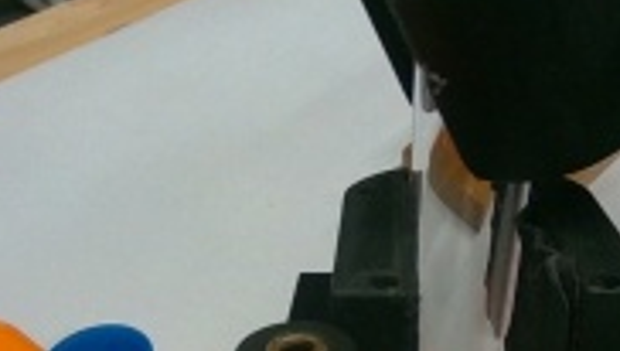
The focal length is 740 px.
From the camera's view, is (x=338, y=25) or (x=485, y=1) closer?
(x=485, y=1)

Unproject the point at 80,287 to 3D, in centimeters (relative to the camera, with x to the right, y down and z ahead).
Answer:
(-8.6, 4.3, 29.1)

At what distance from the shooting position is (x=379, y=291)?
0.076 meters

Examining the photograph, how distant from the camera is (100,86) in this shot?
405mm

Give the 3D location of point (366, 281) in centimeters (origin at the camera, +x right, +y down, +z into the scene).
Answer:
(0.6, 1.1, 7.8)

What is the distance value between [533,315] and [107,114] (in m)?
0.330

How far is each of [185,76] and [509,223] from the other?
344 mm

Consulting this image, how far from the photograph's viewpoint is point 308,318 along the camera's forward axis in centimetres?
8.4

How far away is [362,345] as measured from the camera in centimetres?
7.7

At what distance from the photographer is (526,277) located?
84 mm

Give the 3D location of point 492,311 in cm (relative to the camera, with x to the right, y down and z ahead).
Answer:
(2.2, 1.6, 8.6)

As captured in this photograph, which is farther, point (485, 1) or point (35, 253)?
point (35, 253)

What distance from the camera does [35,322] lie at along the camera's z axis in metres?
0.279

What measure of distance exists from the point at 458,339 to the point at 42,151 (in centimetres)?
31.1

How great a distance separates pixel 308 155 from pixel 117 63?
0.140 meters

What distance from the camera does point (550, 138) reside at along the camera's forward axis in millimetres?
62

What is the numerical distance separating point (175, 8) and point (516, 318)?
0.417 meters

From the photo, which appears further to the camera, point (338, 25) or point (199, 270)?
point (338, 25)

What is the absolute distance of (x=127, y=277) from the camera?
293 mm

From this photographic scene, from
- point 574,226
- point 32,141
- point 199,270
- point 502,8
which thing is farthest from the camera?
point 32,141

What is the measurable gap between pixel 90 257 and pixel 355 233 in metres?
0.237

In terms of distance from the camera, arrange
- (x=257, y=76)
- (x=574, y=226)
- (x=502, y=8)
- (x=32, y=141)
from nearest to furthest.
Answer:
(x=502, y=8), (x=574, y=226), (x=32, y=141), (x=257, y=76)

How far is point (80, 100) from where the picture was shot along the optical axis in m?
0.396
